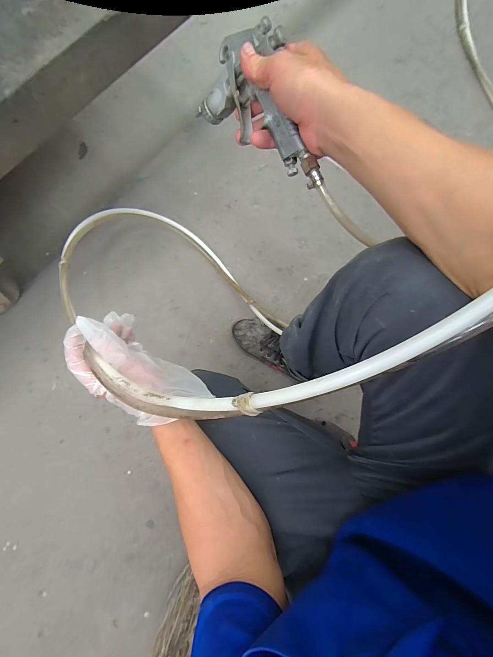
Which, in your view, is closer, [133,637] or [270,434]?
[270,434]

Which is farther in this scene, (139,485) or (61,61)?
(139,485)

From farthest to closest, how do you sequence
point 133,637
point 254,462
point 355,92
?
point 133,637 > point 254,462 > point 355,92

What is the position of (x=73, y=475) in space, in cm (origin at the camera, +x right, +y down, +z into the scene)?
(-41.3, 35.1, 71.0)

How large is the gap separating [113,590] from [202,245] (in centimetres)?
83.4

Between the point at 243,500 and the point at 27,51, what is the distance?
24.67 inches

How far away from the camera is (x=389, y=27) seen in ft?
2.665

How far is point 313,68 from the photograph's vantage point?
25.3 cm

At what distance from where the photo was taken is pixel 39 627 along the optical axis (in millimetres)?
678

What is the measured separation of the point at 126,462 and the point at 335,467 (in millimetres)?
523

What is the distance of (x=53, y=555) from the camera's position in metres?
0.695

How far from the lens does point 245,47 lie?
0.291 metres

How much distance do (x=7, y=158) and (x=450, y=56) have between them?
1.021m

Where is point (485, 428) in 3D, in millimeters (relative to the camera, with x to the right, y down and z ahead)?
(229, 96, 286)

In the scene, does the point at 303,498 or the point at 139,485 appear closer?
the point at 303,498

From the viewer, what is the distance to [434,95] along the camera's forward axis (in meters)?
0.770

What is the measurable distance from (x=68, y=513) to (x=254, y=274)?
0.713 metres

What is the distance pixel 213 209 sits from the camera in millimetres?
768

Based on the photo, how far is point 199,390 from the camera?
0.406m

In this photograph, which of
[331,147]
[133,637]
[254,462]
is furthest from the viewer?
[133,637]

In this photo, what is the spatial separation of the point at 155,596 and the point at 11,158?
2.974ft

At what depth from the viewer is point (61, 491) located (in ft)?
2.314

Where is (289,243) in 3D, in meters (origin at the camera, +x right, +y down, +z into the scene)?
(0.106, -0.211, 0.741)
